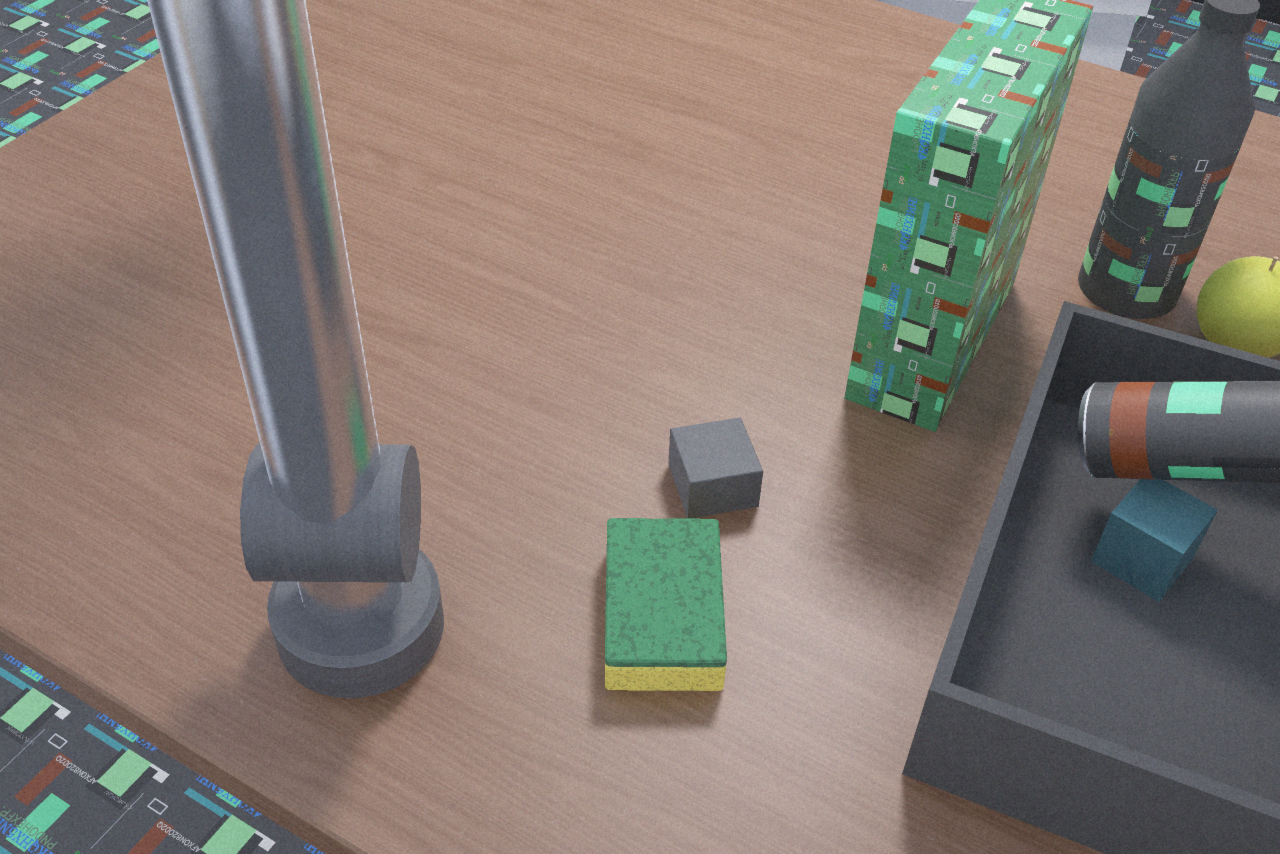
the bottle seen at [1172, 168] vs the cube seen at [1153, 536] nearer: the cube
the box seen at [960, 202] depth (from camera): 700 mm
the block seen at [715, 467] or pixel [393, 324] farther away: pixel [393, 324]
